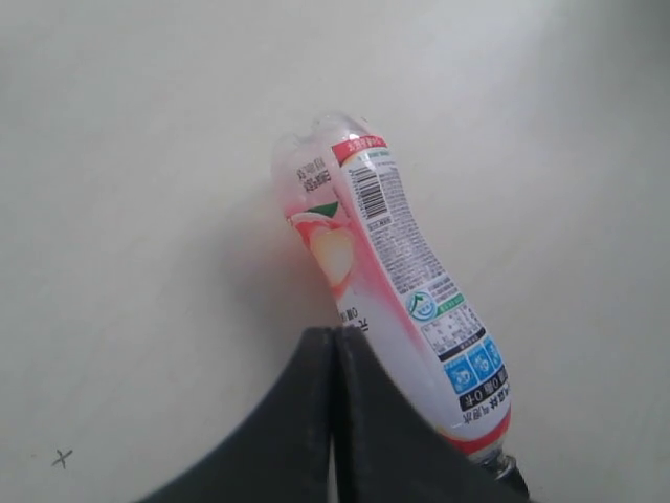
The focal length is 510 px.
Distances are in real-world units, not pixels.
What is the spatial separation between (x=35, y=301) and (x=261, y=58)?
0.621 ft

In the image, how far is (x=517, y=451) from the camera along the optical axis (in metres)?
0.289

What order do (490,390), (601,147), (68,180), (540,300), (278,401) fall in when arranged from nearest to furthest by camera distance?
1. (278,401)
2. (490,390)
3. (68,180)
4. (540,300)
5. (601,147)

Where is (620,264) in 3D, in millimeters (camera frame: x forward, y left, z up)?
(338, -186, -24)

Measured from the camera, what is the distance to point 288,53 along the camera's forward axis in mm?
332

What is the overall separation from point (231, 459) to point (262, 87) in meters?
0.281

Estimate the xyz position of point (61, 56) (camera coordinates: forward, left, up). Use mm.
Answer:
(300, 157, 99)

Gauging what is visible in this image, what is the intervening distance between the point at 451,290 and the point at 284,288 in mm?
94

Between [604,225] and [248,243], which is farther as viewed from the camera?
[604,225]

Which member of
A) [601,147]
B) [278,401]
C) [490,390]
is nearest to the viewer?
[278,401]

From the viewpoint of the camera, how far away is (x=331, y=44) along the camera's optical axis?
0.340 metres

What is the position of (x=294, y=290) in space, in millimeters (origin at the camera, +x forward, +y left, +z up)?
(288, 22, -35)

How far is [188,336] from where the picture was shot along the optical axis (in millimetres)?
270

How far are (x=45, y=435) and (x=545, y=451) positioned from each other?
0.855 ft

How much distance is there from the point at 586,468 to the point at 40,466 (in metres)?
0.285

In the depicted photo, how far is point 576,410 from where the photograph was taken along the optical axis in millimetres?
303

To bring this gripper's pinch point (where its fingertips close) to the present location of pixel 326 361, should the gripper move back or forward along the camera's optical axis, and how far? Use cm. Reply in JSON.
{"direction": "back", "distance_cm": 2.1}

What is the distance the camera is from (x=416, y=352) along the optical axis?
0.229 metres

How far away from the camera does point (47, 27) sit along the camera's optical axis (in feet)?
0.997

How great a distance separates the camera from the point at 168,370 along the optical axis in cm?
26.3

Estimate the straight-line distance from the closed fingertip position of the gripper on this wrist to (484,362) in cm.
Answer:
13.3

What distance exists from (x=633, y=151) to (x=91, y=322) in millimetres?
363

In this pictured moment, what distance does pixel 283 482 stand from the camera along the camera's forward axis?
0.202 feet

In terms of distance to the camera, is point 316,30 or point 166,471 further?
point 316,30

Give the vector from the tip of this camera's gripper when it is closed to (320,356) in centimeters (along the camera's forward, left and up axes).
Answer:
(-2.0, 0.4, 0.7)

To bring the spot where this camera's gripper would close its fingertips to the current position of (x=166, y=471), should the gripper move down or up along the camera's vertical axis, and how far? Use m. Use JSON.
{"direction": "down", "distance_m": 0.085}

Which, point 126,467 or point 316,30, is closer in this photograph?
point 126,467
